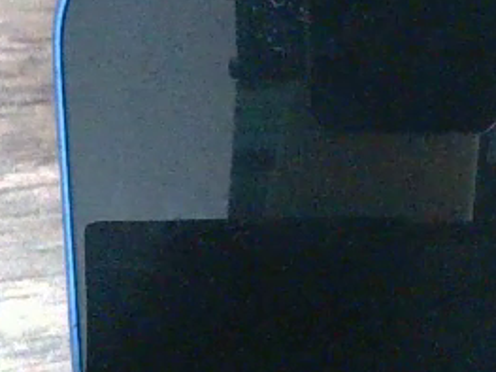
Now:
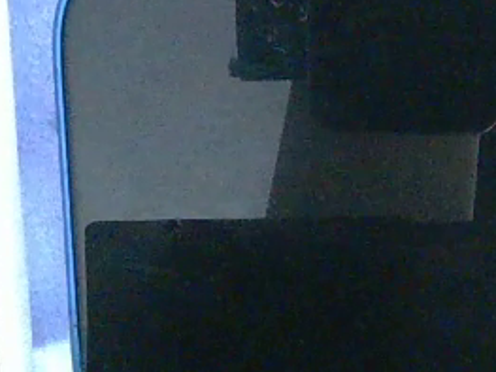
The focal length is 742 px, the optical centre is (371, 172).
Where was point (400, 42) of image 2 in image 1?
moved
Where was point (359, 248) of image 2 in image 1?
moved
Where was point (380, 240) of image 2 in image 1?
moved
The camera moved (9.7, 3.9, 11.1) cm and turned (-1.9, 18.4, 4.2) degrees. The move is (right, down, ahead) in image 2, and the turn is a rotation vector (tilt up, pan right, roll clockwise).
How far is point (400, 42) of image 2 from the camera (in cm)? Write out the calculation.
Same point in image 1: it moved, so can't triangulate
Depth ≈ 8.0 cm
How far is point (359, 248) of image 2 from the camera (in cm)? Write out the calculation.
Same point in image 1: it moved, so can't triangulate
Depth ≈ 8.4 cm
